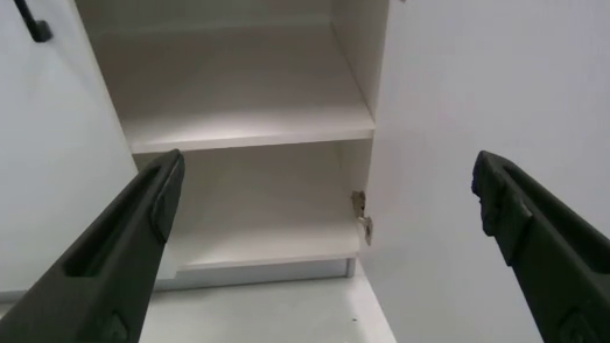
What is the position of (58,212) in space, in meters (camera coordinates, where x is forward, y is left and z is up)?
(0.602, 0.398, -0.067)

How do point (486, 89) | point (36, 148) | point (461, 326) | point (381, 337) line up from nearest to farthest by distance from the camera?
point (486, 89)
point (461, 326)
point (36, 148)
point (381, 337)

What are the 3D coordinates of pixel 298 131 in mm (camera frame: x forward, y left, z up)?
(569, 12, 60)

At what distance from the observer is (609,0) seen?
0.204 meters

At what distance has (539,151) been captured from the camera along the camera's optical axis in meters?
0.265

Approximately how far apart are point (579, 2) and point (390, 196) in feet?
1.166

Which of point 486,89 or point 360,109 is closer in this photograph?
point 486,89

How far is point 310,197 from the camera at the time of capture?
0.813 meters

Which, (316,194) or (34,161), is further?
(316,194)

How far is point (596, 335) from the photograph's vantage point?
2.75 inches

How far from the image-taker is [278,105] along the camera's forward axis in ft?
2.041

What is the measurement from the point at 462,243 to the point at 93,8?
0.872 m

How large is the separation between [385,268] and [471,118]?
0.345 m

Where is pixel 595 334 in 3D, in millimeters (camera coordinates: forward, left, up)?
(70, -54, -30)

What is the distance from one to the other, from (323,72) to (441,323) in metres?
0.461

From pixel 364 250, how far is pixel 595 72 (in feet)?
1.750

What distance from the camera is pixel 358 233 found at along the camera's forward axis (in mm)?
733

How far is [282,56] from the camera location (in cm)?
76.0

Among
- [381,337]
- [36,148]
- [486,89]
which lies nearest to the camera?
[486,89]

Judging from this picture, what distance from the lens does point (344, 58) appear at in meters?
0.741

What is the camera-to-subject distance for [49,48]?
1.448 ft

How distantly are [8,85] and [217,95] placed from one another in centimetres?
28.9

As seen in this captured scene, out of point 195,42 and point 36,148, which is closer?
point 36,148
